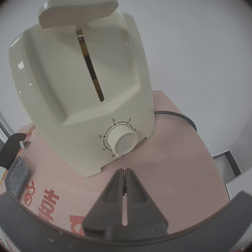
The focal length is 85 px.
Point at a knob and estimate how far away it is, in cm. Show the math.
Location: (125, 140)
Edge pixels: (110, 148), (133, 130)
Apparent size = √((133 − 110)² + (148 − 130)²) = 29 px
Physical size ≈ 2.6 cm
Depth = focal length × physical size ÷ apparent size = 85 × 2.6 ÷ 29 = 7.6 cm
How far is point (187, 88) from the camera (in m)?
0.270
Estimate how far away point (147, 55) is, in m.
0.220
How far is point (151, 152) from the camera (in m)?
0.111
